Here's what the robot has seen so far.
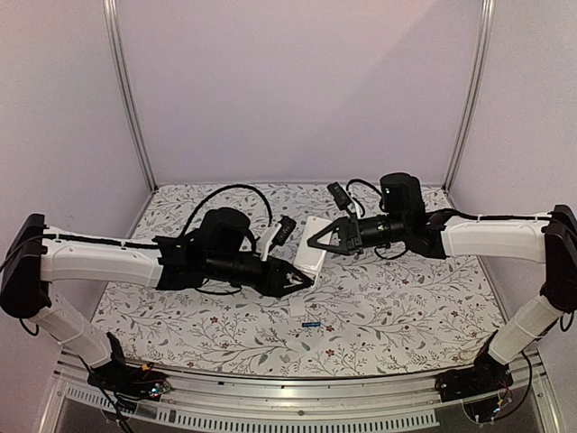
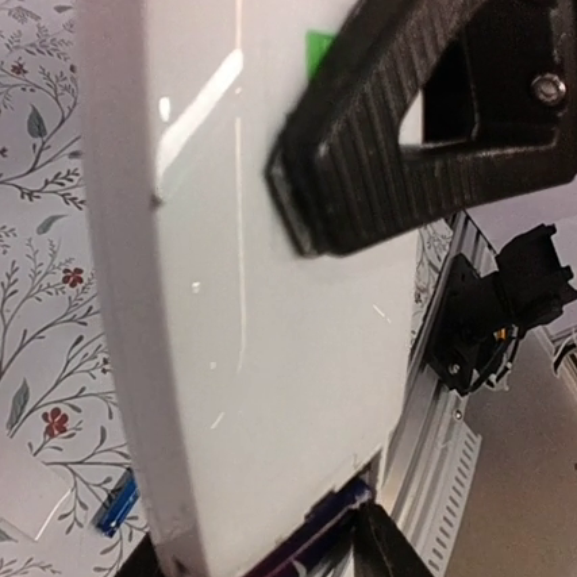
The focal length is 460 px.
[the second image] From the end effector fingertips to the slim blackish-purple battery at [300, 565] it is 1.8 centimeters.
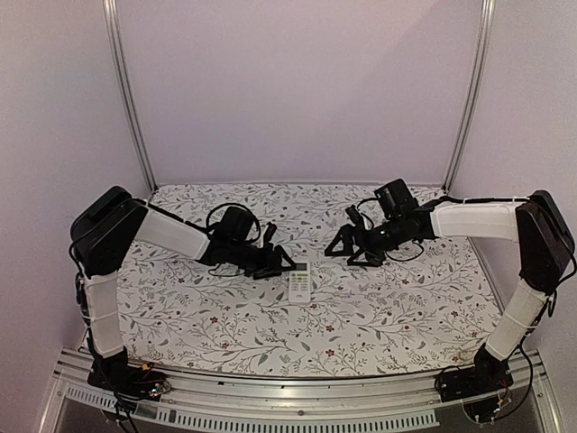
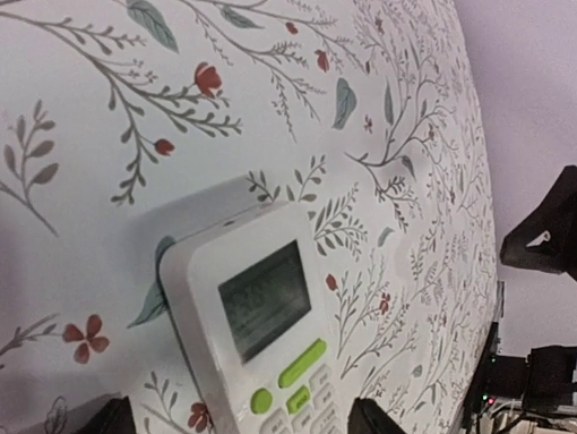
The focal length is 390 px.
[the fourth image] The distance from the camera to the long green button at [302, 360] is 12.7 centimeters.
